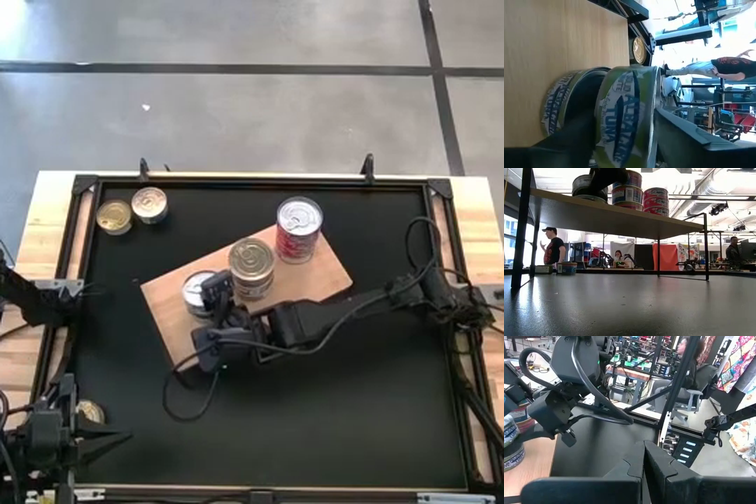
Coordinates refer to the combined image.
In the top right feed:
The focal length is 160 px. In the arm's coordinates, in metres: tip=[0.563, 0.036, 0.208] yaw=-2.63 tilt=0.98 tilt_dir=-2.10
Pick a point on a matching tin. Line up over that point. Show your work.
Matching tin: at (562, 104)
Where the gripper would land: (570, 110)
Error right in the image ~ -0.029 m
Error up in the image ~ 0.006 m
Image right, in the arm's axes = (cos(yaw), sin(yaw)) = (cos(-2.63), sin(-2.63)) = (-0.872, -0.490)
Image up, in the arm's axes = (-sin(yaw), cos(yaw)) = (0.490, -0.872)
Move = error right * image right + error up * image up = -0.029 * (-0.872, -0.490) + 0.006 * (0.490, -0.872) = (0.028, 0.009) m
Goal = tip + move = (0.563, 0.036) + (0.028, 0.009) = (0.591, 0.045) m
Distance to move = sqrt(0.028**2 + 0.009**2) = 0.029 m
Lined up before moving (within 0.02 m)? 0.029 >= 0.02, so no
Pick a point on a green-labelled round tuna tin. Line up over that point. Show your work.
Green-labelled round tuna tin: at (625, 119)
Where the gripper would land: (570, 110)
Error right in the image ~ -0.019 m, after correcting for the viewing angle (in raw pixels, the point is right of the landing spot)
Error up in the image ~ -0.001 m
Image right, in the arm's axes = (cos(yaw), sin(yaw)) = (cos(-2.63), sin(-2.63)) = (-0.872, -0.490)
Image up, in the arm's axes = (-sin(yaw), cos(yaw)) = (0.490, -0.872)
Move = error right * image right + error up * image up = -0.019 * (-0.872, -0.490) + (-0.001) * (0.490, -0.872) = (0.016, 0.010) m
Goal = tip + move = (0.563, 0.036) + (0.016, 0.010) = (0.579, 0.046) m
Distance to move = sqrt(0.016**2 + 0.010**2) = 0.019 m
Lined up before moving (within 0.02 m)? 0.019 < 0.02, so yes
